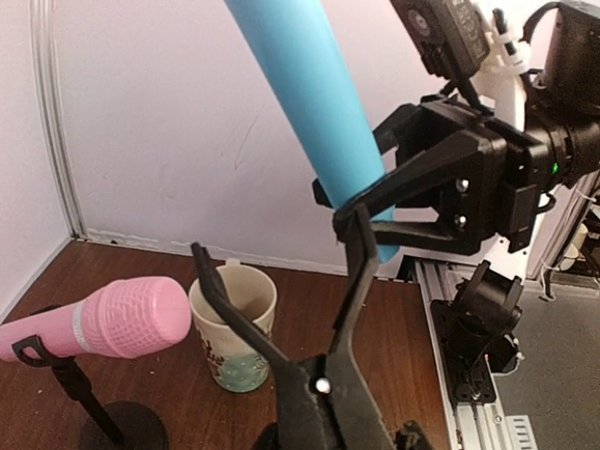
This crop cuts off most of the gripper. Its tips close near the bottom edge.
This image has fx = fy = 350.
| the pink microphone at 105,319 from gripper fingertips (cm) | 13.9 |
